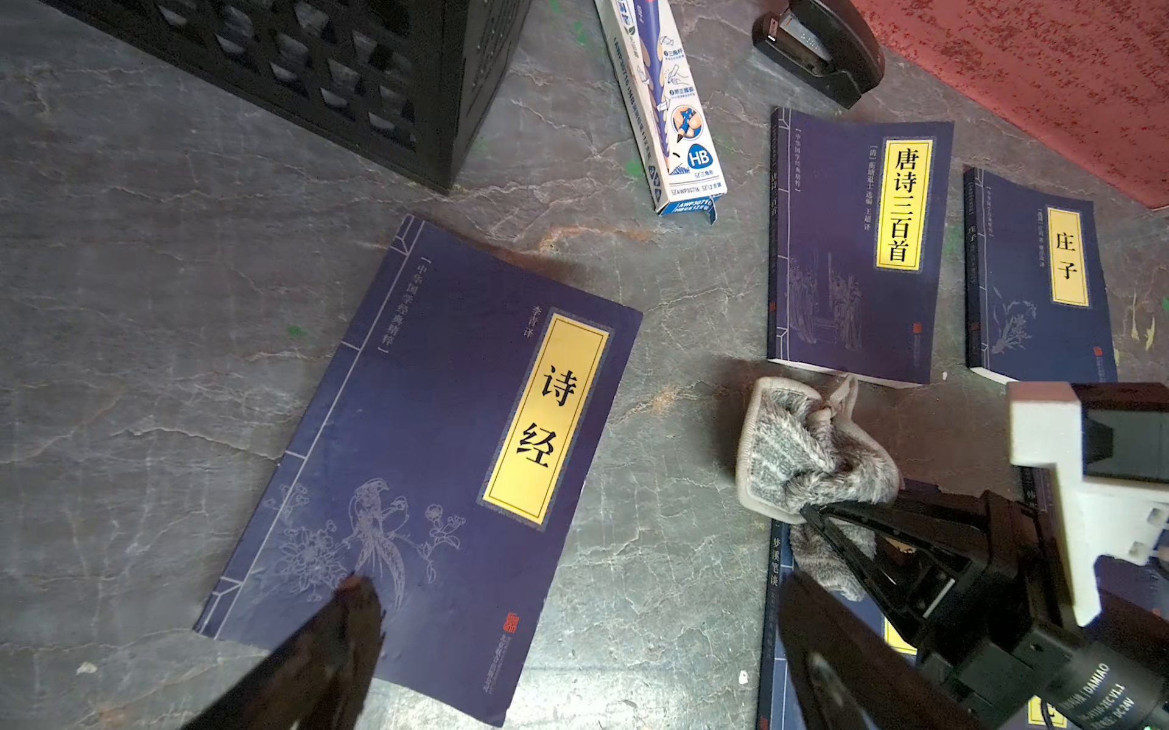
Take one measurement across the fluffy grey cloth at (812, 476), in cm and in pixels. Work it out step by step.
Physical span ≈ 10.9 cm
Endpoints: (790, 541), (847, 377)
Span in the image = sqrt((847 - 790)^2 + (541 - 377)^2) = 174 px
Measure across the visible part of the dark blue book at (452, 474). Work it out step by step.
Physical span ≈ 12.7 cm
Endpoints: (300, 422), (573, 517)
Span in the image = sqrt((573 - 300)^2 + (517 - 422)^2) = 289 px
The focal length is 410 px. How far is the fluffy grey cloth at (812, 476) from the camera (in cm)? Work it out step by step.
Depth = focal length * physical span / span in the image = 410 * 10.9 / 174 = 25.7 cm
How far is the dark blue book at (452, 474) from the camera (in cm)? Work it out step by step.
Depth = focal length * physical span / span in the image = 410 * 12.7 / 289 = 18.0 cm
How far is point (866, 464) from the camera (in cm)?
23.3
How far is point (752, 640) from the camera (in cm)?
25.1
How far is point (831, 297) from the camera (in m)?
0.299
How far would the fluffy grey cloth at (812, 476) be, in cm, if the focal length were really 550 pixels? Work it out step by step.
Depth = focal length * physical span / span in the image = 550 * 10.9 / 174 = 34.5 cm
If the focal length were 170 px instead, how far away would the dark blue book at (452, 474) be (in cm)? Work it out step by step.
Depth = focal length * physical span / span in the image = 170 * 12.7 / 289 = 7.5 cm
